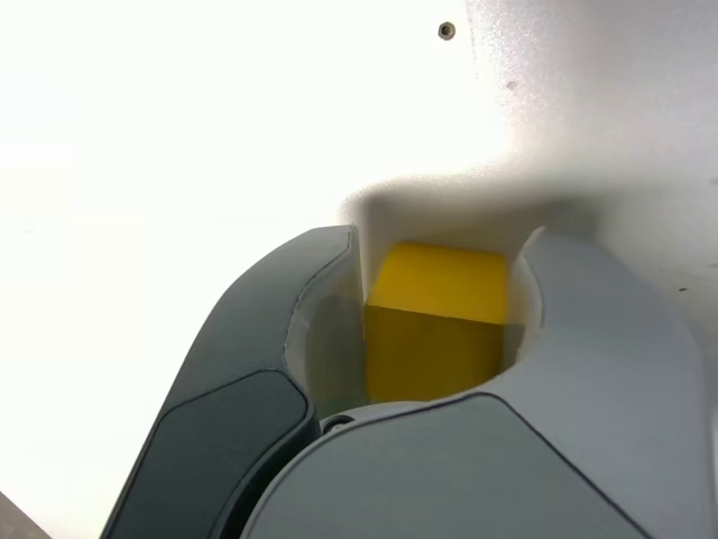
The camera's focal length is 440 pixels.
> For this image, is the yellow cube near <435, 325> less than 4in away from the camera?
nope
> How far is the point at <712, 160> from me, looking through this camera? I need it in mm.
117mm
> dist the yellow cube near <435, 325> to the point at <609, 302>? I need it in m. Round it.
0.05m
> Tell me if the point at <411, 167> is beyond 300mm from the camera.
nope
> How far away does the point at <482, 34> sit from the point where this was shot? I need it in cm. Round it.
12cm
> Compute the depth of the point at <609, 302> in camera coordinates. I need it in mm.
78mm
